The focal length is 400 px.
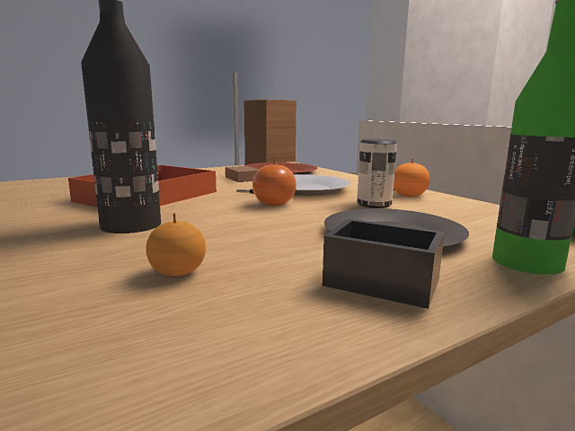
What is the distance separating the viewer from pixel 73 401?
0.245 m

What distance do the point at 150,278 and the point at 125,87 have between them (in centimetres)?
26.8

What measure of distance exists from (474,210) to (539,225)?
30.4cm

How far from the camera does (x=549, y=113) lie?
40.9 cm

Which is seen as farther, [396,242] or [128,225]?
[128,225]

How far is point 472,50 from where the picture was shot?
5.901 ft

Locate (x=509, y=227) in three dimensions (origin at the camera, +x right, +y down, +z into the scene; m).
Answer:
(0.253, 0.014, 0.457)

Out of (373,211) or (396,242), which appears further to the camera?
(373,211)

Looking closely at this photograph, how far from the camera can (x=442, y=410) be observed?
134.5cm

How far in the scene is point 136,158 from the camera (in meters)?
0.557

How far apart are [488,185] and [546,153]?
2.450 feet

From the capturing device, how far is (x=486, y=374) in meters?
1.186

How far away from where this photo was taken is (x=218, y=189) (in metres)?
0.901

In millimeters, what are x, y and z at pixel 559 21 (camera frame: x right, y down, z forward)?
(277, -198, 409)

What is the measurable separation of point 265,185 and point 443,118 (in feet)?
5.091

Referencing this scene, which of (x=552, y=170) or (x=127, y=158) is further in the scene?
(x=127, y=158)

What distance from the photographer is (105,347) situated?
30.0cm
